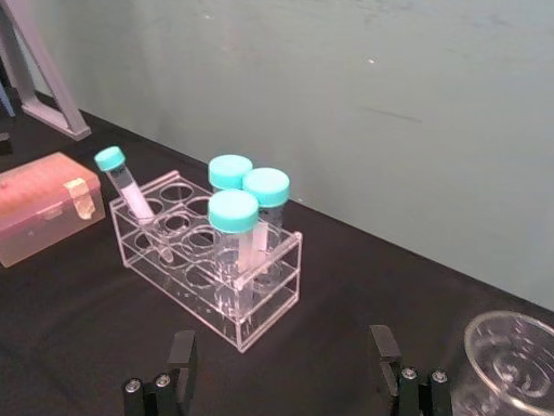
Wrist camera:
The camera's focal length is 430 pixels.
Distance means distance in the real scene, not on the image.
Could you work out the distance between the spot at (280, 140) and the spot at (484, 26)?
I get 47.3cm.
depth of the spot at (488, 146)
Approximately 70.6cm.
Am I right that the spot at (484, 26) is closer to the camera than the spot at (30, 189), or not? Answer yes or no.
no
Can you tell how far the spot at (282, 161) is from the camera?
It's roughly 100.3cm from the lens.
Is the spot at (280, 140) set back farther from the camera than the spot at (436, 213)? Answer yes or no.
yes
